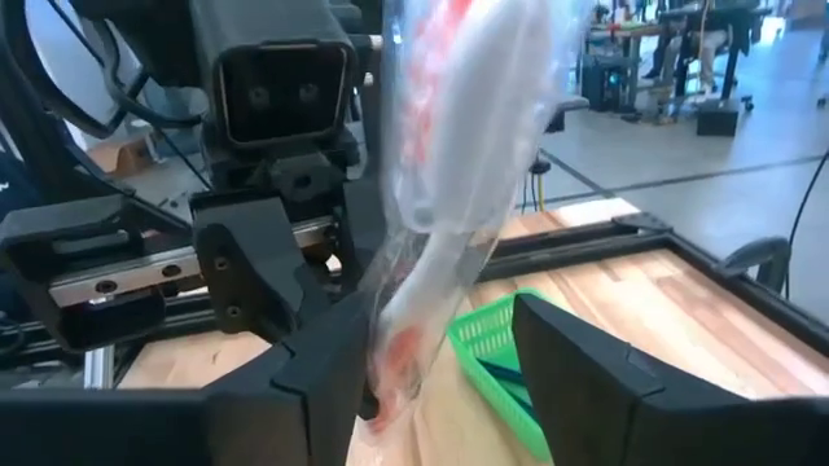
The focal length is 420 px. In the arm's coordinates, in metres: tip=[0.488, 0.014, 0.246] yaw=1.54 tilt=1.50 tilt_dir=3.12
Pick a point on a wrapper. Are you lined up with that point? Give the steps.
Wrapper: at (395, 350)
Going straight down, the gripper lands: below the image
Offset right in the image ~ -0.016 m
Offset up in the image ~ -0.004 m
Image right, in the arm's axes = (cos(yaw), sin(yaw)) = (cos(1.54), sin(1.54)) = (0.031, 1.000)
Image up, in the arm's axes = (-sin(yaw), cos(yaw)) = (-1.000, 0.031)
Move = offset right * image right + offset up * image up = -0.016 * (0.031, 1.000) + (-0.004) * (-1.000, 0.031) = (0.004, -0.016) m
Target = tip + move = (0.488, 0.014) + (0.004, -0.016) = (0.492, -0.002) m
Length of the move = sqrt(0.004**2 + (-0.016)**2) = 0.016 m
Lined up (within 0.02 m)? 0.016 < 0.02, so yes
